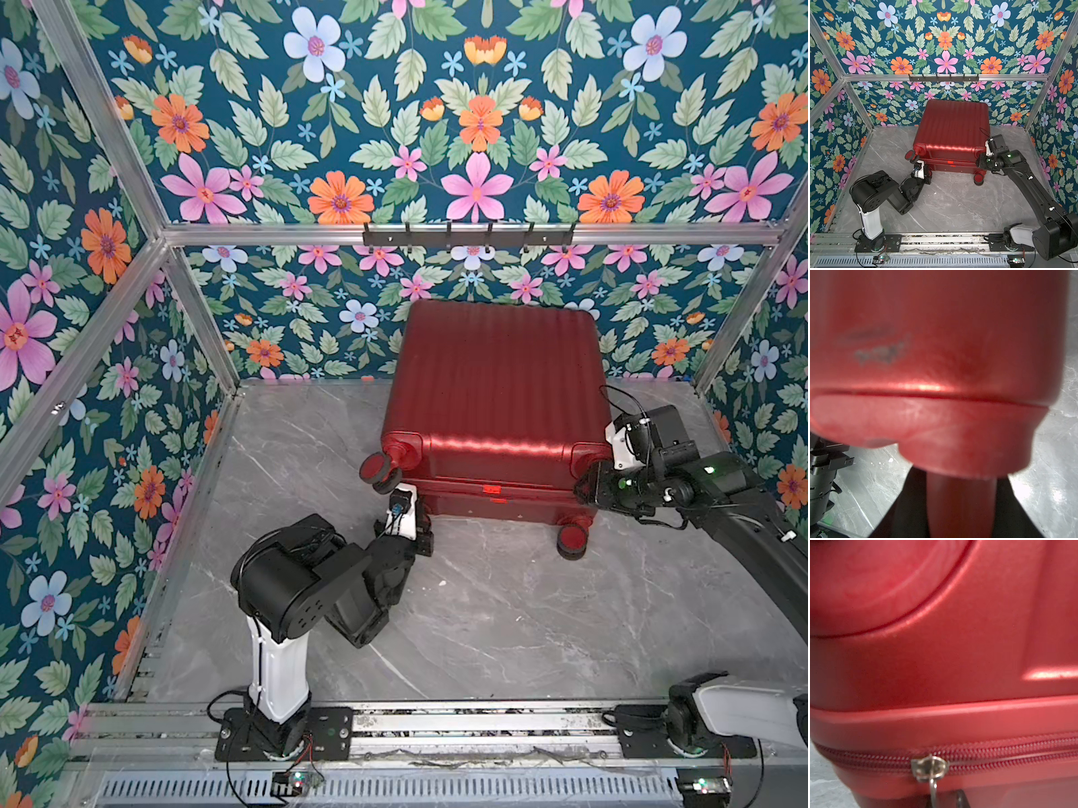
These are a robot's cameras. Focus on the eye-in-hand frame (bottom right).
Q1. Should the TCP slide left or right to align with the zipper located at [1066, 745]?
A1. Looks like right.

